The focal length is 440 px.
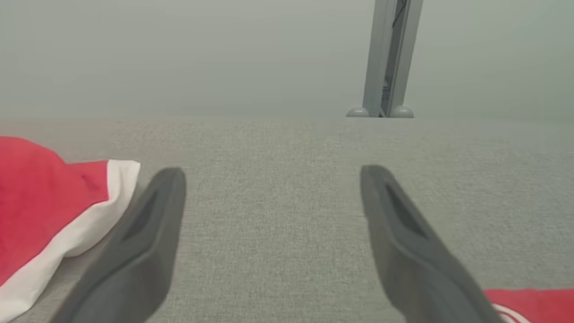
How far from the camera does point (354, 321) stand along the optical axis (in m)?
0.237

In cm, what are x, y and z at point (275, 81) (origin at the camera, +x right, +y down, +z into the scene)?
(-1.9, -13.2, 72.7)

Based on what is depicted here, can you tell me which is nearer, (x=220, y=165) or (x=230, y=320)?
(x=230, y=320)

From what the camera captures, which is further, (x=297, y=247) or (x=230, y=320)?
(x=297, y=247)

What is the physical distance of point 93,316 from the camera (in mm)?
67

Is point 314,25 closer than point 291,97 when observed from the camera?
Yes

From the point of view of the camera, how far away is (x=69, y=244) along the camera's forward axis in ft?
0.822

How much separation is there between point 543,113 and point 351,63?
33.9 cm

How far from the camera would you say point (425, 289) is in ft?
0.243

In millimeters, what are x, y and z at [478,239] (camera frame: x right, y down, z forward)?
(125, 51, 289)

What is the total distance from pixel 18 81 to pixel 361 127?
24.79 inches

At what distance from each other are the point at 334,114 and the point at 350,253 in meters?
0.499

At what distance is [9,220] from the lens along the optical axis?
256 millimetres

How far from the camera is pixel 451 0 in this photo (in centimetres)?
65.1

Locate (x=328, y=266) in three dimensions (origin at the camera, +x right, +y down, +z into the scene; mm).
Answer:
(25, 64, 269)

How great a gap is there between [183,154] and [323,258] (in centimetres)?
16.9

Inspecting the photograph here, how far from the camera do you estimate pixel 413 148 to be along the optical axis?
15.45 inches

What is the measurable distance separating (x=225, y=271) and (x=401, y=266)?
198 millimetres

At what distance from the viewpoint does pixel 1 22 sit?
0.686 meters

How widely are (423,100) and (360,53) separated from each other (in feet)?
0.469

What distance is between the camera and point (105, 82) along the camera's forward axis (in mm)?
739

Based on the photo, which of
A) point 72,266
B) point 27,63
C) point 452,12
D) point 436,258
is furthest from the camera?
point 27,63

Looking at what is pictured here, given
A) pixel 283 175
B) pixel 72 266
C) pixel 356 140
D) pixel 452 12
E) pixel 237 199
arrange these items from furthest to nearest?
1. pixel 452 12
2. pixel 356 140
3. pixel 283 175
4. pixel 237 199
5. pixel 72 266
